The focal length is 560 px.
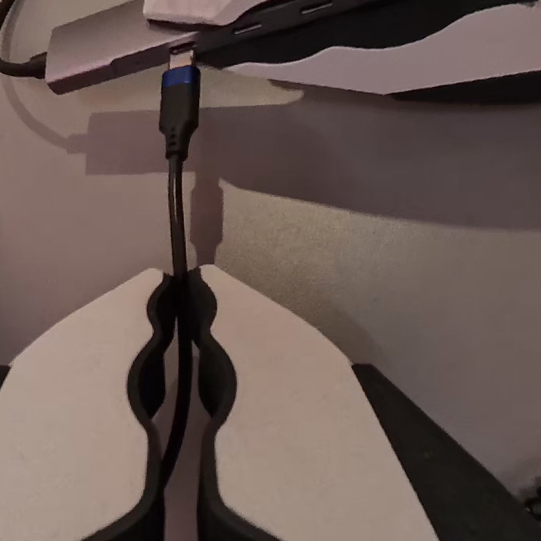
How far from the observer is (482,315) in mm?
171

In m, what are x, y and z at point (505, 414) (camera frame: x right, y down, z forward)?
(0.063, 0.041, 0.163)

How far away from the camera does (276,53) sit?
0.156 metres

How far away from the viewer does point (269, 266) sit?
18.0cm

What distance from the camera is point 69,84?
164mm

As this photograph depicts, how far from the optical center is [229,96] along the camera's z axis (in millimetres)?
197

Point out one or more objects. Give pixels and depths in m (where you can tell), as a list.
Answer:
- grey hub [100, 45]: 0.161 m
- grey worktop [459, 336]: 0.170 m
- thin black cable [175, 221]

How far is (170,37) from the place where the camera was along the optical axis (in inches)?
6.07

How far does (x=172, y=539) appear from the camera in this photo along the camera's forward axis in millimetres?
158

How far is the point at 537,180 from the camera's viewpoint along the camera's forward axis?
181mm
